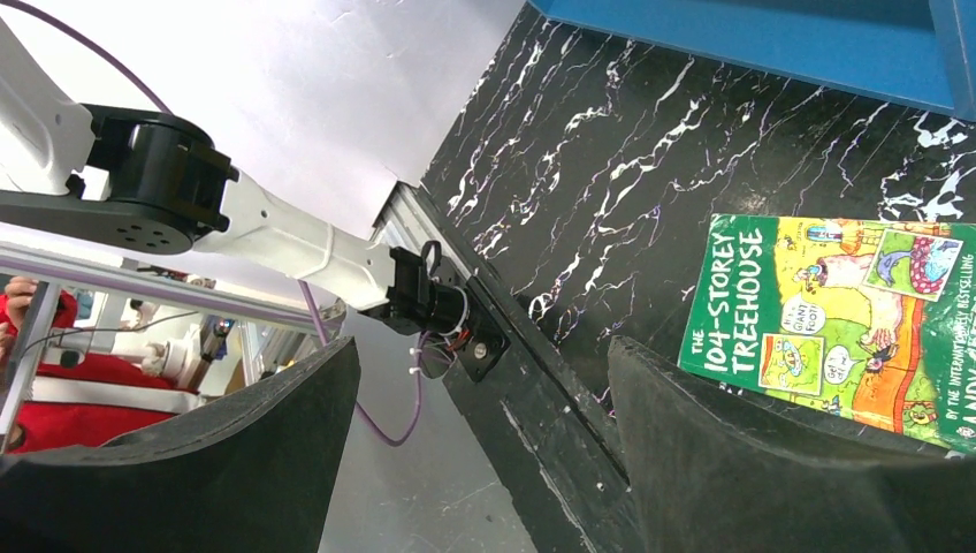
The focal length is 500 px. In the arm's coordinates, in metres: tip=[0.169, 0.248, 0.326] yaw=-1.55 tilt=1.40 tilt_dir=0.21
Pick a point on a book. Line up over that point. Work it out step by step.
Book: pixel (831, 322)
Where the gripper would land: (800, 436)
Error right in the image ≈ 0.044 m
Error up in the image ≈ 0.066 m
Image right, in the arm's axes = (cos(yaw), sin(yaw)) = (cos(-1.55), sin(-1.55)) = (0.021, -1.000)
Image up, in the arm's axes = (-sin(yaw), cos(yaw)) = (1.000, 0.021)
Move = error right × image right + error up × image up = 0.044 × (0.021, -1.000) + 0.066 × (1.000, 0.021) = (0.067, -0.043) m
New position = tip + move = (0.169, 0.248) + (0.067, -0.043) = (0.236, 0.205) m
Length of the move = √(0.067² + (-0.043)²) = 0.080 m
Lined up already (within 0.02 m)? 0.080 ≥ 0.02, so no
